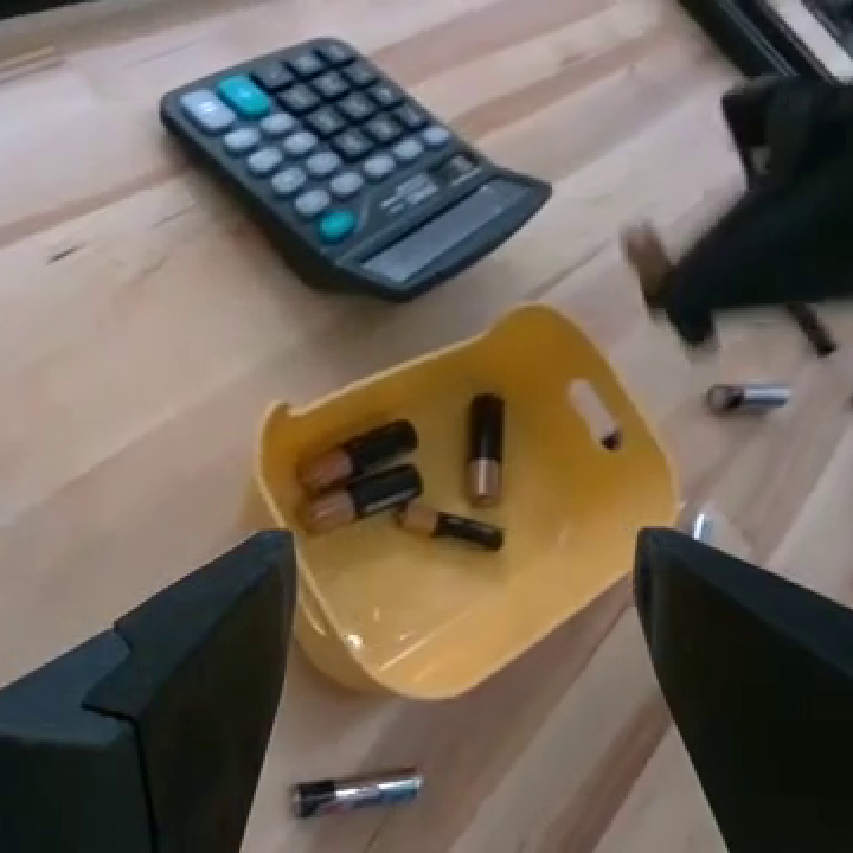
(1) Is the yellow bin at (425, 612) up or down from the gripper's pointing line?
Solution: Down.
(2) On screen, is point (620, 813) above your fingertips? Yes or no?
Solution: No.
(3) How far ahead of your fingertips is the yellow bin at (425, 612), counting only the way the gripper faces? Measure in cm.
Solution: 15.6 centimeters.
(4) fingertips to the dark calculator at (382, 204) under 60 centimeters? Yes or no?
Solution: Yes.
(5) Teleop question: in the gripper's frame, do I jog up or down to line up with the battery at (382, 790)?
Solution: Down.
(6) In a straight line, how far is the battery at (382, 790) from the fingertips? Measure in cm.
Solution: 17.7 centimeters.
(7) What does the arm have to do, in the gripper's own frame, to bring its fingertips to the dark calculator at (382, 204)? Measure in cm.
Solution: Left 2.1 centimeters, up 3.5 centimeters, forward 24.9 centimeters.
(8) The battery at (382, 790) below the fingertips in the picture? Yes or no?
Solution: Yes.
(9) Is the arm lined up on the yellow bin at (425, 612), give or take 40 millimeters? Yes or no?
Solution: No.
